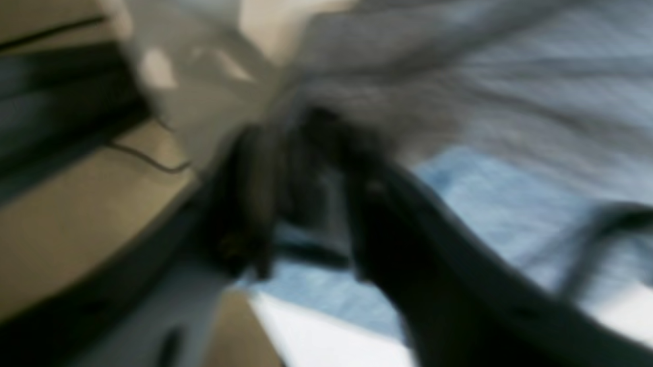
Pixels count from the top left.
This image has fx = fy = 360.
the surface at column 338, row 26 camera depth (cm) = 12
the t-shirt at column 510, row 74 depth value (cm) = 12
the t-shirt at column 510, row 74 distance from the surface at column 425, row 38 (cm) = 3
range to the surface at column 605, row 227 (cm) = 15
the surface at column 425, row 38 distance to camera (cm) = 12
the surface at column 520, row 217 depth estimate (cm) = 15
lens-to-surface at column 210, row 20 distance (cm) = 13
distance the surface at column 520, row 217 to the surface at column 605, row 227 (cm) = 4
